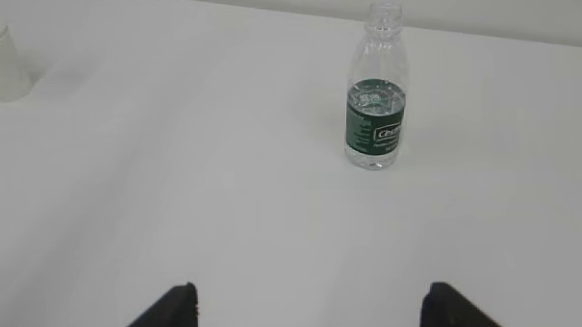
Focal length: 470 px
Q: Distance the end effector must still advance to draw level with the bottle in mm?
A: Around 346 millimetres.
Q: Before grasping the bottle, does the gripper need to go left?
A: No.
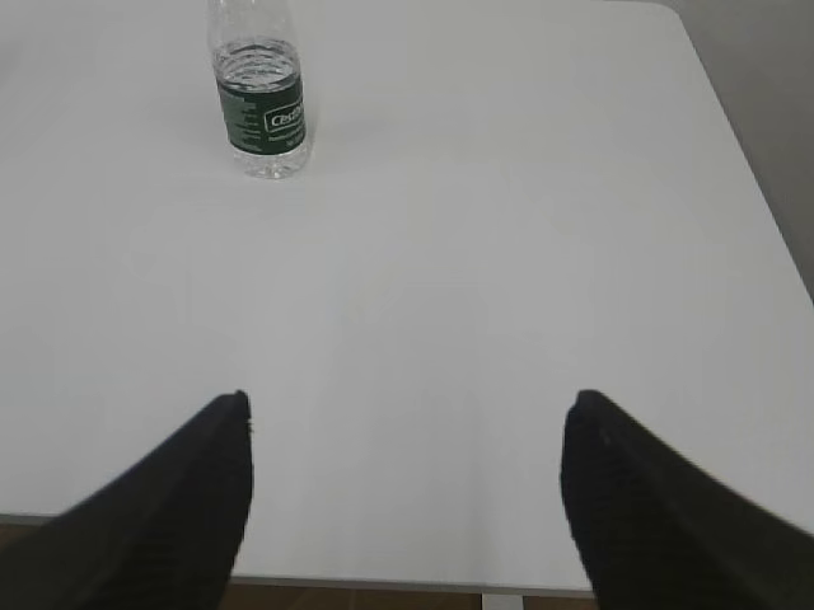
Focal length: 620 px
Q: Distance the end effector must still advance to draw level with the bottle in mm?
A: Around 345 millimetres.
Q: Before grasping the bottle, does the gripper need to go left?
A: Yes.
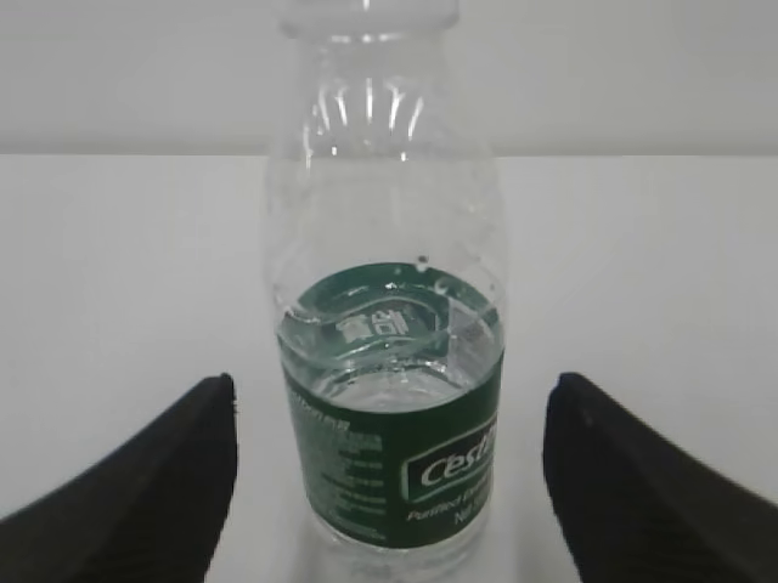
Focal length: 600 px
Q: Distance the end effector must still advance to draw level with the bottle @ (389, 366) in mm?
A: Around 16 millimetres.
